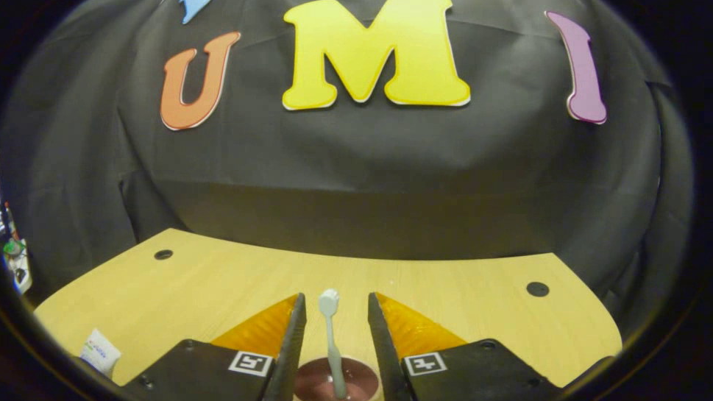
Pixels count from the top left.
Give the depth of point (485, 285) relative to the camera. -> about 361 mm
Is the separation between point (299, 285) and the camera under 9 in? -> no
